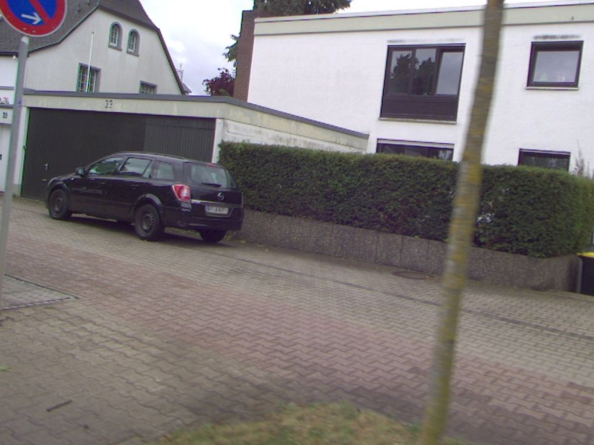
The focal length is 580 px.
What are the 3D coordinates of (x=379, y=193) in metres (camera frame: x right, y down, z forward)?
(1.50, -0.51, 10.34)

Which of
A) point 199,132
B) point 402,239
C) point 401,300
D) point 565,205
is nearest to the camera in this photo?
point 401,300

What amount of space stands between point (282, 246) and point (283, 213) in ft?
2.05

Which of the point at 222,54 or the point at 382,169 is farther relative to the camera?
the point at 222,54

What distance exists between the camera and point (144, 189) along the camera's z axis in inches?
407

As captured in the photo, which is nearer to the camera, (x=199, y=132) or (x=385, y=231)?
(x=385, y=231)

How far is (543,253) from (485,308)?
2.14 m

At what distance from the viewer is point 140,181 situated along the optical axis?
10.4 m

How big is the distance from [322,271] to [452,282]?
210 cm

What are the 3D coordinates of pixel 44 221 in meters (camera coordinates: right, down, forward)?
(-4.78, -0.05, 11.71)

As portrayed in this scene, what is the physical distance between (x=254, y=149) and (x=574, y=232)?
21.0 ft

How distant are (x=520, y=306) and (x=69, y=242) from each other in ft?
22.4

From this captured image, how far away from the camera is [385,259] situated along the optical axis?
33.9 feet

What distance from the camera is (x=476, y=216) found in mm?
2446

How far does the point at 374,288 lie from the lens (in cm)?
798

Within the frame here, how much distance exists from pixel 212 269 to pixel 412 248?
143 inches

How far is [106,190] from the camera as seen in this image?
36.0 feet

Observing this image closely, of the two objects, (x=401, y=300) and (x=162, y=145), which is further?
(x=162, y=145)

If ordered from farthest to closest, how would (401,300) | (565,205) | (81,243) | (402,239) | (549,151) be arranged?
(549,151)
(402,239)
(81,243)
(565,205)
(401,300)

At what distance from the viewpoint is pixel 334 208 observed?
1097cm

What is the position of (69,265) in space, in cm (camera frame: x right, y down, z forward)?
(-282, 51, 764)

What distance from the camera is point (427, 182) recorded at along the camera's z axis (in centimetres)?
979

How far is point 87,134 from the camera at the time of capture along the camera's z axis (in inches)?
627
